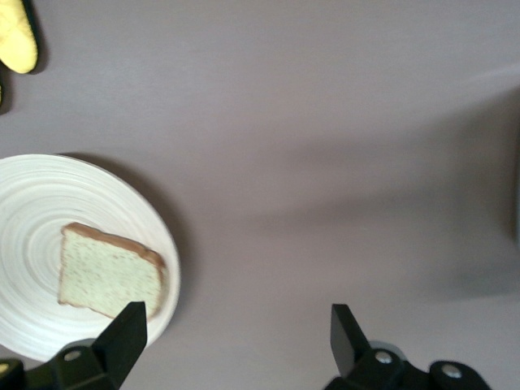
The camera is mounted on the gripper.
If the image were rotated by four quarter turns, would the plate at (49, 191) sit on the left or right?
left
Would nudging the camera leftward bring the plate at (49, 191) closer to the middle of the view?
yes
